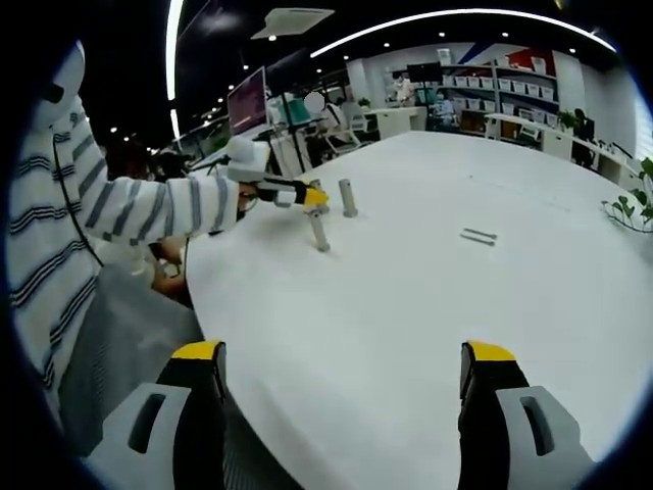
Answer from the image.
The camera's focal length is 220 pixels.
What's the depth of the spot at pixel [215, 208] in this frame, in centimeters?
Approximately 29.9 centimeters
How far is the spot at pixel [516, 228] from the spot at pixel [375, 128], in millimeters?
Approximately 3558 millimeters
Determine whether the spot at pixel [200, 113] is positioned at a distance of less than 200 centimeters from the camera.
No
